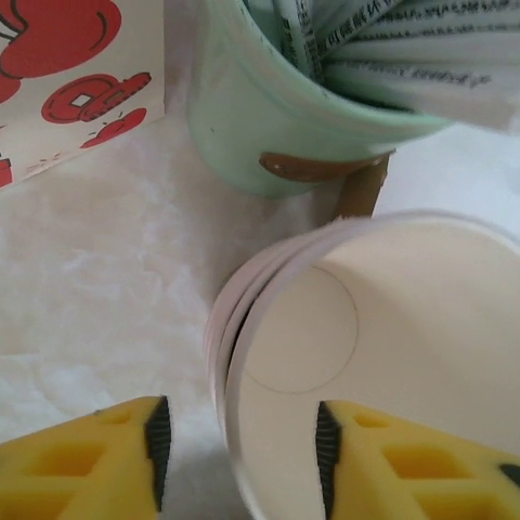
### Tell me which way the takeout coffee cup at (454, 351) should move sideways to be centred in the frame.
left

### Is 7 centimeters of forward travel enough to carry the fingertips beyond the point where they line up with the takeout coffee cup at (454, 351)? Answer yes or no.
Yes.

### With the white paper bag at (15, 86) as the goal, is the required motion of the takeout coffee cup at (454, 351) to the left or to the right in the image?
left

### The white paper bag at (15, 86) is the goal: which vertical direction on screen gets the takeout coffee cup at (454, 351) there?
up

